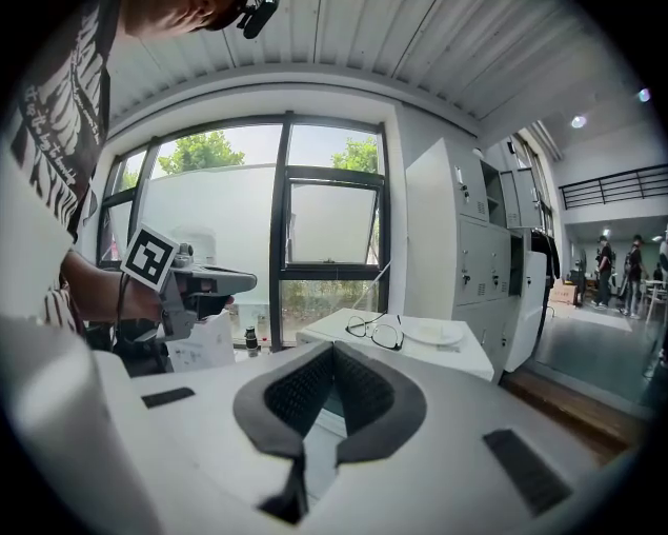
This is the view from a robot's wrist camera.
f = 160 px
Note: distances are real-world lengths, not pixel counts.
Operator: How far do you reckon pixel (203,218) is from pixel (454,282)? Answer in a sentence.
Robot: distance from pixel (203,218) to pixel (454,282) is roughly 1.822 m
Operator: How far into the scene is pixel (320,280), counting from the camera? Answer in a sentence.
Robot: From where the picture was taken, pixel (320,280) is about 1.248 m away.
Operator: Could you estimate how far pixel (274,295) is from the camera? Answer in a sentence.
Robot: Seen from the camera, pixel (274,295) lies at a depth of 1.163 m.
